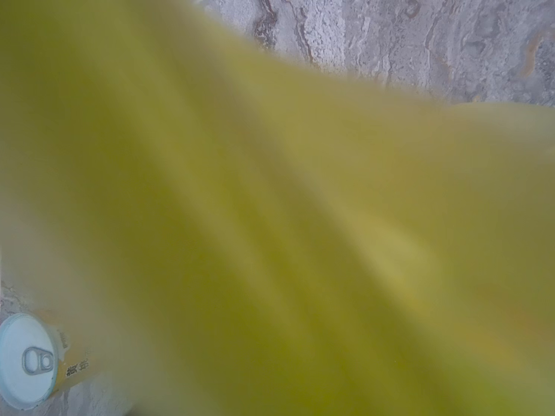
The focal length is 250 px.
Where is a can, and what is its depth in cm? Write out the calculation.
Position in the image: (42, 362)
Edge pixels: (13, 314), (56, 392)
Span in the image = √((56 - 13)² + (392 - 314)²) = 89 px
True span ≈ 7.3 cm
Depth = focal length · true span / span in the image = 250 · 7.3 / 89 = 20.5 cm
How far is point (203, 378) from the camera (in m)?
0.14
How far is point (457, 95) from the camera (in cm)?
19.2
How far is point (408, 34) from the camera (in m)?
0.20
